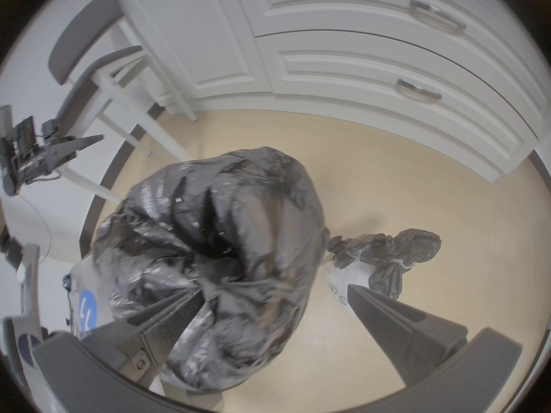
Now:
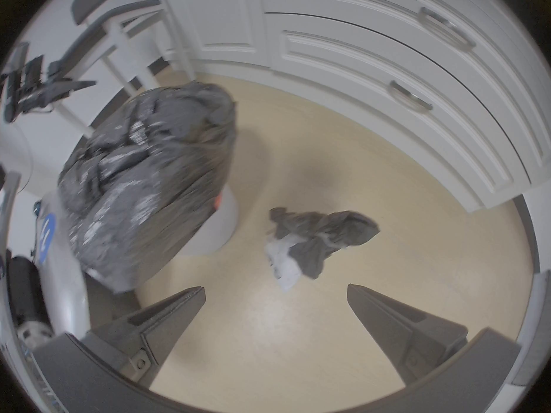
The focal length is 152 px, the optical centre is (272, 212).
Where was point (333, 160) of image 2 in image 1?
[362, 171]
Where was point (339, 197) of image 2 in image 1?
[379, 207]
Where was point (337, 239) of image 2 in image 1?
[410, 260]
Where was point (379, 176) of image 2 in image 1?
[408, 175]
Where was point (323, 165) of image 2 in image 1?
[354, 179]
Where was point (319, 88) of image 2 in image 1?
[326, 101]
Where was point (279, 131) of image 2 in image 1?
[300, 154]
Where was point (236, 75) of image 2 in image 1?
[237, 106]
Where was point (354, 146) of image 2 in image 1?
[376, 151]
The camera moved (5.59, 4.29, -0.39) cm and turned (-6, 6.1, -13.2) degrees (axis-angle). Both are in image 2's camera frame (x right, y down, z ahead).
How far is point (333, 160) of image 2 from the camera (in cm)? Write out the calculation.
Same point in image 1: (362, 171)
Lens distortion: too large to triangulate
Depth by eye ~ 35.8 cm
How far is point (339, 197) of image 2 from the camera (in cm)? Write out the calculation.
Same point in image 1: (379, 207)
Lens distortion: too large to triangulate
Depth by eye ~ 33.2 cm
